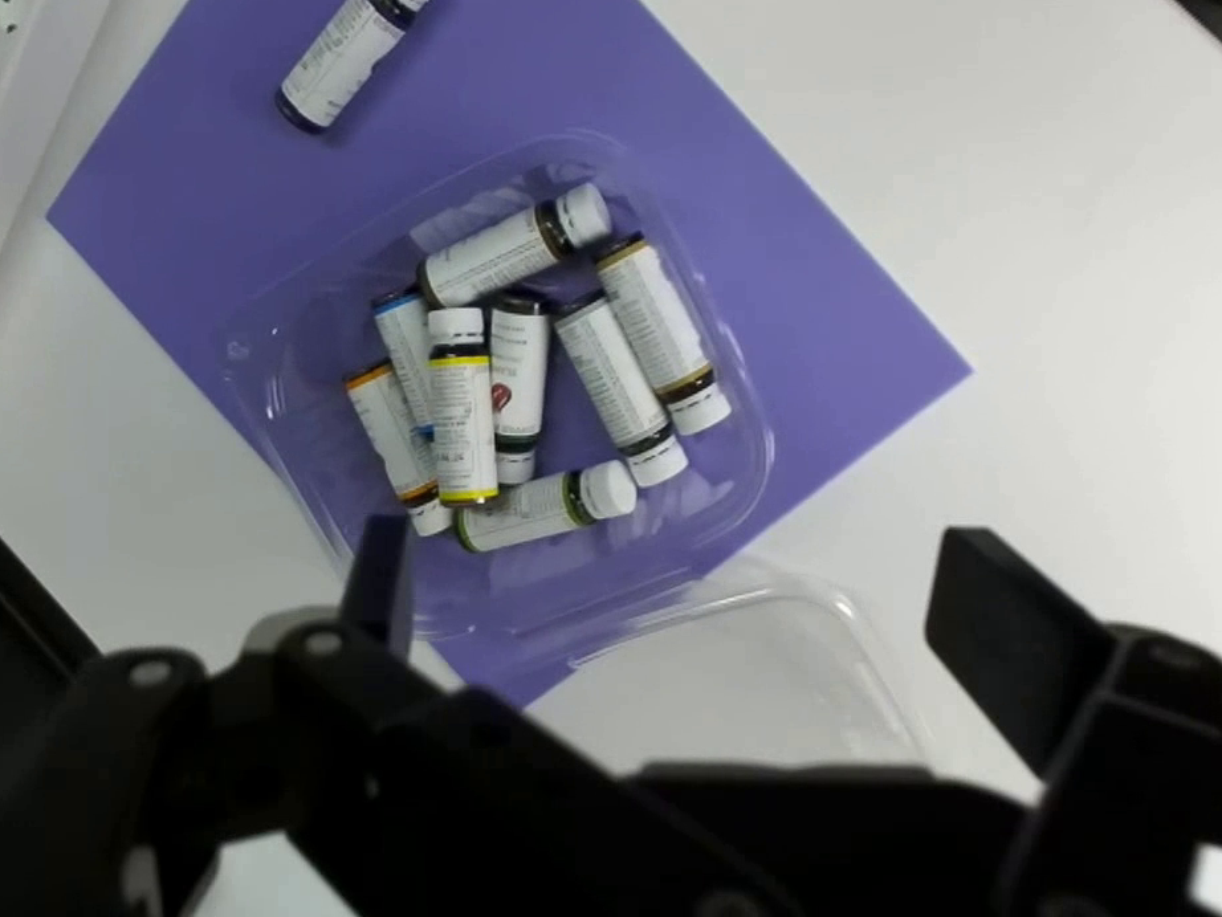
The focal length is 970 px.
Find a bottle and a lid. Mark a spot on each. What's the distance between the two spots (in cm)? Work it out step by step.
Bottle: pixel (522, 245), depth: about 37.2 cm
Lid: pixel (605, 481), depth: about 37.9 cm
Difference in the image plane: about 9.6 cm
Depth difference = 37.9 - 37.2 = 0.7 cm
Total distance = sqrt(difference in the image plane^2 + depth difference^2) = sqrt(9.6^2 + 0.7^2) = 9.6 cm
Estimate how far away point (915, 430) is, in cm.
37.1
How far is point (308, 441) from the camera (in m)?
0.453
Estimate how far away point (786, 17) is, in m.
0.344
